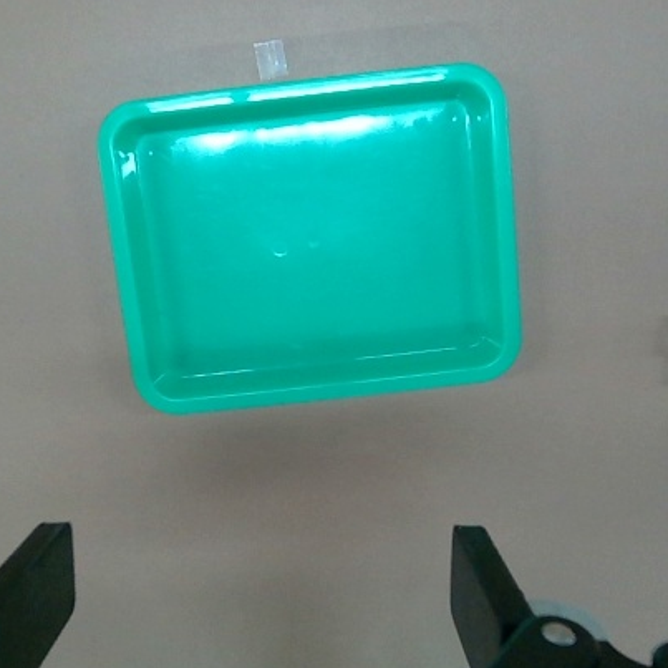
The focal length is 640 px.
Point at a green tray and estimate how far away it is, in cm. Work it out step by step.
Position in the image: (309, 91)
Edges: (116, 261), (513, 218)
Span in the image = sqrt((513 - 116)**2 + (261 - 218)**2) = 399 px
Actual span ~ 32.9 cm
Depth = focal length * actual span / span in the image = 640 * 32.9 / 399 = 52.8 cm
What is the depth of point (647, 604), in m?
0.631
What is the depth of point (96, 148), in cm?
55.1
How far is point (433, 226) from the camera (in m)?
0.563
